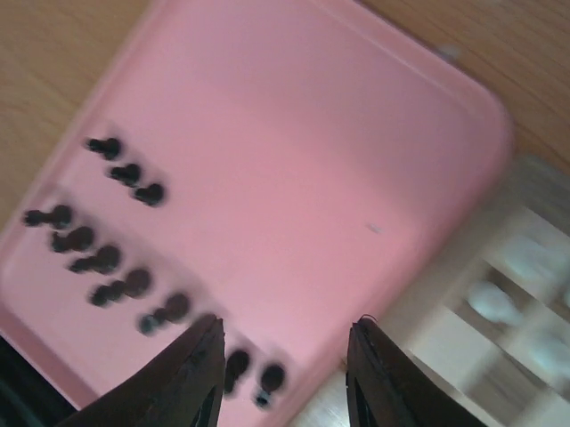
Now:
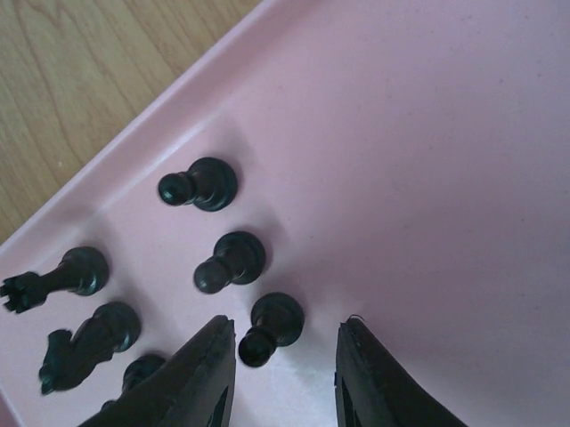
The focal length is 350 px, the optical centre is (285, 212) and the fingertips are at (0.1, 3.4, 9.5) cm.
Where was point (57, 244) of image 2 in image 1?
[46, 205]
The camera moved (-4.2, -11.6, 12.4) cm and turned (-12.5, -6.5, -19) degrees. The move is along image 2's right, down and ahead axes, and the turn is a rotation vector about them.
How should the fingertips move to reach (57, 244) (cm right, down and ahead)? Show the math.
In image 1: (46, 205)
Lens distortion: small
With the camera's turn undone = (46, 205) rotated by (12.5, 6.5, 19) degrees = (116, 60)
Disparity in y = 60 - 244 = -184 px
Pixels from centre = 60 - 212 = -152 px
Depth = (focal length * move down - pixels from centre * move ahead) / disparity = (350 * (-11.6) - (-152) * 12.4) / (-184) = (-4060 - (-1884.8)) / (-184) = -2175.2 / (-184) = 11.8 cm
Right of the camera = (x - centre x) * depth / focal length = (57 - 285) * 11.8 / 350 = -7.7 cm
Down from the camera = (y - centre y) * depth / focal length = (244 - 212) * 11.8 / 350 = 1.1 cm
From the fingertips = (right, down, depth) - fingertips = (-7.7, 1.1, 11.8) - (0.1, 3.4, 9.5) = (-7.8, -2.3, 2.3) cm
Between the fingers? no
